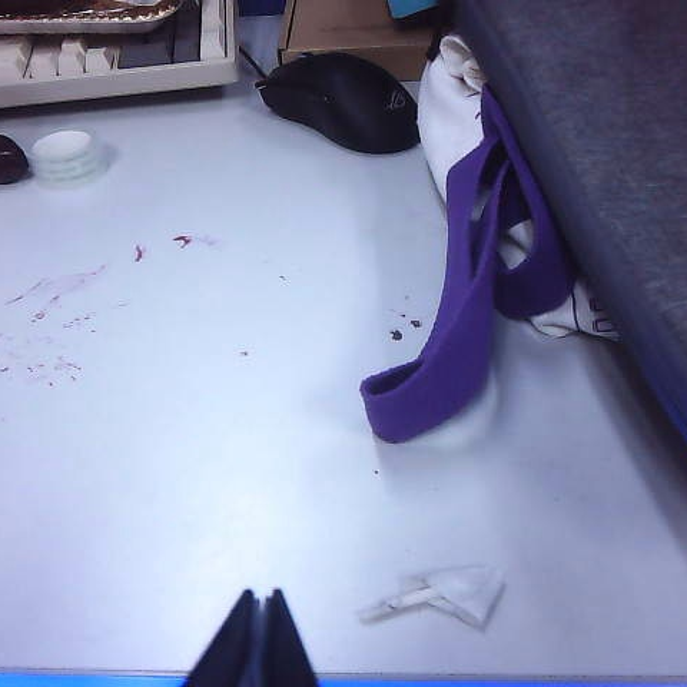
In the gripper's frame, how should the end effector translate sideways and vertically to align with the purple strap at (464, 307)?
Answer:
To center the purple strap at (464, 307) on the tool axis, the gripper moves 5.7 cm to the right and 3.1 cm down.
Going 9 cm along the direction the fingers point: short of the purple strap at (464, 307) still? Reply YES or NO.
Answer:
YES
